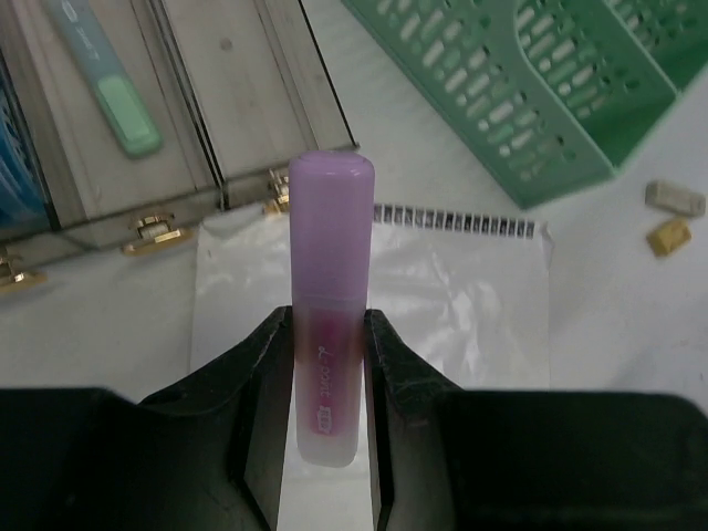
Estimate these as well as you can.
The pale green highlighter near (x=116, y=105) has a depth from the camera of 26 cm.
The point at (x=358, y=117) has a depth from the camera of 32 cm.
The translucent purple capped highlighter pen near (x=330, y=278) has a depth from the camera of 13 cm.
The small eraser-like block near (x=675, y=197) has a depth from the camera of 38 cm.
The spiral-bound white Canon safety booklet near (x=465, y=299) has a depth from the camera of 31 cm.
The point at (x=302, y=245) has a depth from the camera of 12 cm.
